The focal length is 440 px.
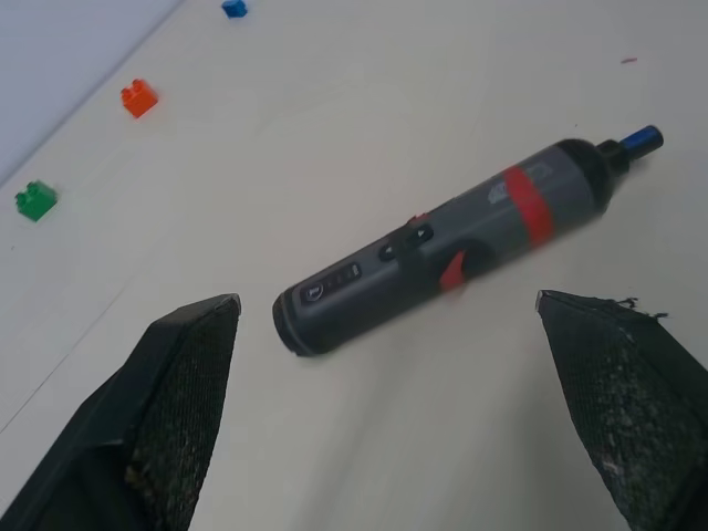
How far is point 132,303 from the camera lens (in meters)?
0.303

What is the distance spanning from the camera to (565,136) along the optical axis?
0.204 m

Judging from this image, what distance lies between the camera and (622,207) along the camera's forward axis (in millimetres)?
177

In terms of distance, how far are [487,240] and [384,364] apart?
68 mm

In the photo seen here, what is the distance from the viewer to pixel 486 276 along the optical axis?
0.188m

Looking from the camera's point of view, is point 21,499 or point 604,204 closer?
point 21,499

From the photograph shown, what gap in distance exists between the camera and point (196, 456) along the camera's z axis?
2.93 inches

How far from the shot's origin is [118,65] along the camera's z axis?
0.570 meters

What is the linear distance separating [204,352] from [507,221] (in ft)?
0.415

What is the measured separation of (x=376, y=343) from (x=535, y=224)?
8.4 cm

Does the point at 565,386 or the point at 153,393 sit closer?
the point at 153,393

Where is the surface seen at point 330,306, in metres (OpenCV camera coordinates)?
(-0.010, 0.016, 0.183)

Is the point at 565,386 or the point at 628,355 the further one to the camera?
the point at 565,386

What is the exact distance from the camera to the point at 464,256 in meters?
0.171

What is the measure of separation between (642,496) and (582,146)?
0.448 ft

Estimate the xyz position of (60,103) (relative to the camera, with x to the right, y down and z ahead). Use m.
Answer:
(-0.384, -0.217, 0.567)

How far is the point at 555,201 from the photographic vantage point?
16.3cm

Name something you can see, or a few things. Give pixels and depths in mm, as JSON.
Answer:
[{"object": "screwdriver", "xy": [465, 237], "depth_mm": 169}]
